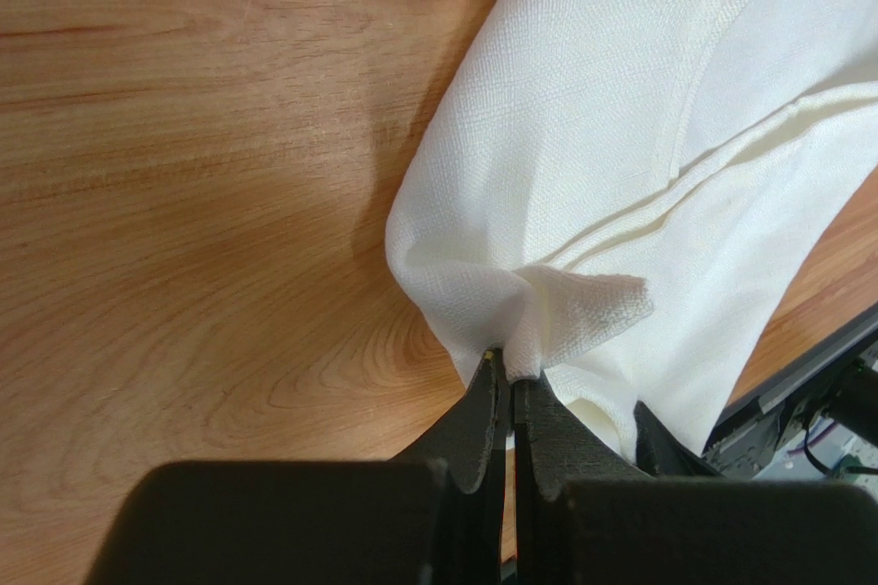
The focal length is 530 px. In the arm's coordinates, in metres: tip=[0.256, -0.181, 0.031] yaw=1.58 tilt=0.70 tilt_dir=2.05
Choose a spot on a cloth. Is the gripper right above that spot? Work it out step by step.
Cloth: at (660, 135)
Spot straight below the gripper: (465, 323)
Error right in the picture ≈ 0.078 m
Error up in the picture ≈ 0.046 m
Picture right, in the arm's axes = (cos(yaw), sin(yaw)) = (cos(1.58), sin(1.58)) = (-0.009, 1.000)
Picture up, in the arm's axes = (-sin(yaw), cos(yaw)) = (-1.000, -0.009)
Move = error right × picture right + error up × picture up = 0.078 × (-0.009, 1.000) + 0.046 × (-1.000, -0.009) = (-0.047, 0.078) m
Goal = tip + move = (0.256, -0.181) + (-0.047, 0.078) = (0.209, -0.103) m
Length of the move = √((-0.047)² + 0.078²) = 0.091 m
Lined up (within 0.02 m)? 0.091 ≥ 0.02, so no
